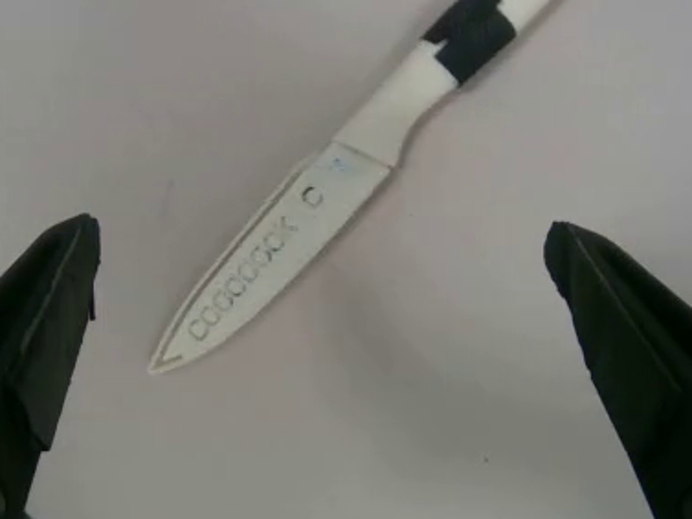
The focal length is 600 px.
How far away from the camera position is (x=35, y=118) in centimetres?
23.2

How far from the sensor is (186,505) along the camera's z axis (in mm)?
222

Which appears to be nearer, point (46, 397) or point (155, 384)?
point (46, 397)

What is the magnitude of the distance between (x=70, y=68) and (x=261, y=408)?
157mm

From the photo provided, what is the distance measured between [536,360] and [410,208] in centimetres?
7.0

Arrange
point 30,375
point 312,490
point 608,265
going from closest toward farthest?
point 30,375 < point 608,265 < point 312,490

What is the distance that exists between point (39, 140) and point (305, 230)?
0.12 m

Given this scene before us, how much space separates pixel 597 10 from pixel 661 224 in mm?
82

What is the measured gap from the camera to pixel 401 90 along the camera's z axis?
0.22 metres

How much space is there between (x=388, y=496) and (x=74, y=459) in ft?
0.40

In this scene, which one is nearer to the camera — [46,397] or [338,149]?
[46,397]

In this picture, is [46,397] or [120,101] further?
[120,101]

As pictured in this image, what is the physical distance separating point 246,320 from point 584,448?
127 millimetres

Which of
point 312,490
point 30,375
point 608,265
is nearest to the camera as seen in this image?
point 30,375

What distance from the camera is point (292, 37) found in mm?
231

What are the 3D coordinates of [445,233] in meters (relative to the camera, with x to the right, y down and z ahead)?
(0.035, -0.009, 0.225)

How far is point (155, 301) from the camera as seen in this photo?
0.742 ft

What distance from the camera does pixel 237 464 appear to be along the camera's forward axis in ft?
0.73

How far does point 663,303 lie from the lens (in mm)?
101

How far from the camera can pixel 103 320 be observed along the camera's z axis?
226mm

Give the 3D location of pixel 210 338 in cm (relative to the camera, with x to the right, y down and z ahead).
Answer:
(-5.1, 3.0, 22.1)

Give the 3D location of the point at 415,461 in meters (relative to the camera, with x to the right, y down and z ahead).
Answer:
(0.024, 0.073, 0.221)

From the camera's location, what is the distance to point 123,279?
22.7 cm
